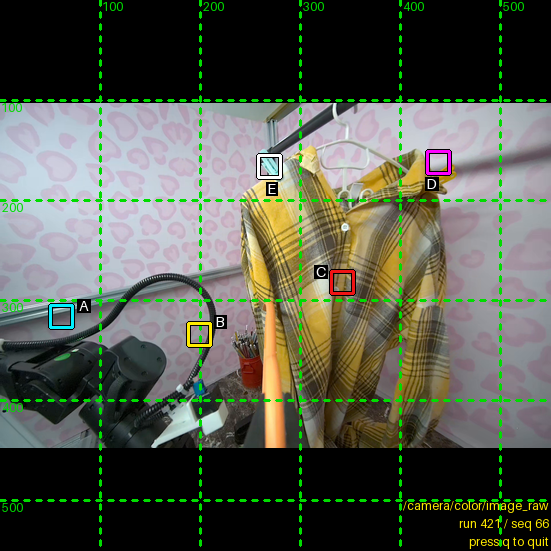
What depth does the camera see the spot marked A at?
54.6 cm
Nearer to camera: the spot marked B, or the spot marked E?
the spot marked E
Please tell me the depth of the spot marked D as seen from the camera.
45.0 cm
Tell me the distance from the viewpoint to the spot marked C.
35.9 cm
